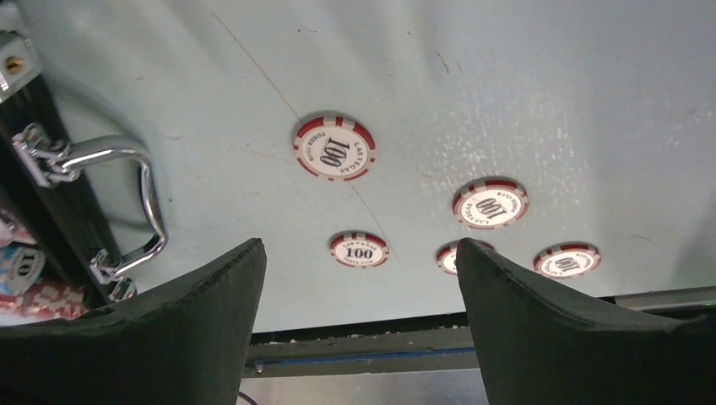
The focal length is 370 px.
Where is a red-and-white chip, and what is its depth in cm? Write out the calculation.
Location: (334, 143)
Edges: (294, 148), (375, 148)
Apparent span = 375 - 294 = 81 px
Real span ~ 3.9 cm
Distance from the camera = focal length * real span / apparent span = 370 * 3.9 / 81 = 17.8 cm
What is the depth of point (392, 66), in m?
0.14
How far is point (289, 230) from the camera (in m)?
0.24
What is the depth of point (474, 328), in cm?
12.6
